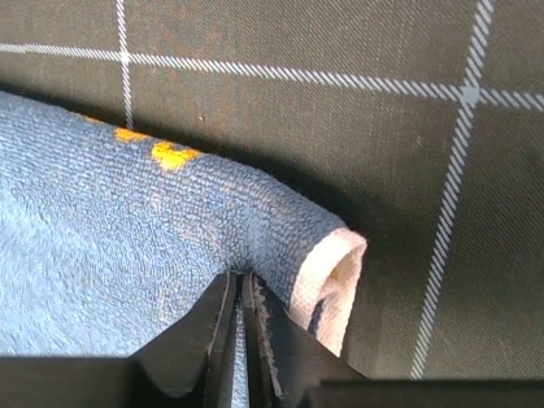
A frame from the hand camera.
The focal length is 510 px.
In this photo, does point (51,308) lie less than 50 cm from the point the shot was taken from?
yep
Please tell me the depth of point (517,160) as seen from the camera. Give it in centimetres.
10.6 cm
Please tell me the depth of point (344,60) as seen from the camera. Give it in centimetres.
12.0 cm
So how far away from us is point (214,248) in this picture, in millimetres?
140 mm
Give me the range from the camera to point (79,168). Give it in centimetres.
16.1 cm
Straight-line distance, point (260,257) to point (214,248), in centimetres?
1.7 cm
